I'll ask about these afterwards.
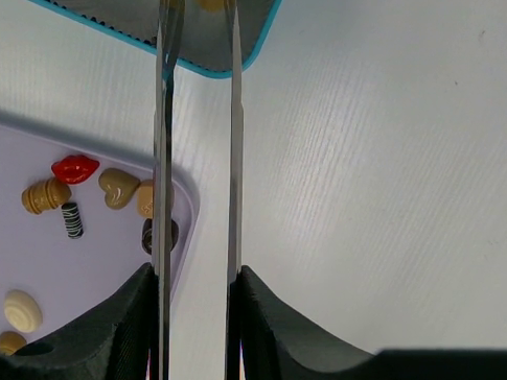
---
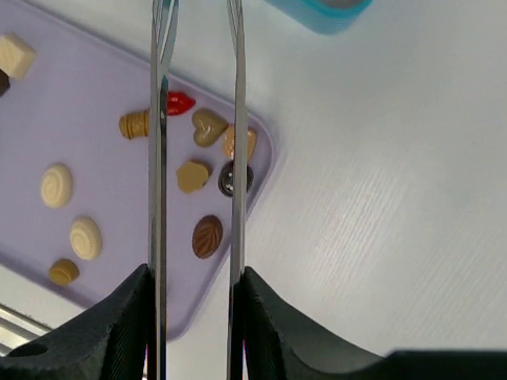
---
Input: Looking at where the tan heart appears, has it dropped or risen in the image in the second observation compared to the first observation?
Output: Risen
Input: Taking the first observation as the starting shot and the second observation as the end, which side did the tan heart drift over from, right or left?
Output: Left
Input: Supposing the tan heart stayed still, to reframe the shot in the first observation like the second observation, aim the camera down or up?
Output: Down
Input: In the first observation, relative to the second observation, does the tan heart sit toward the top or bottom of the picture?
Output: Bottom
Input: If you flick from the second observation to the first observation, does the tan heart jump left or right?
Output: Left
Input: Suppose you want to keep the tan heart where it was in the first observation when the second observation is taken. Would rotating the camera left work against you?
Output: Yes
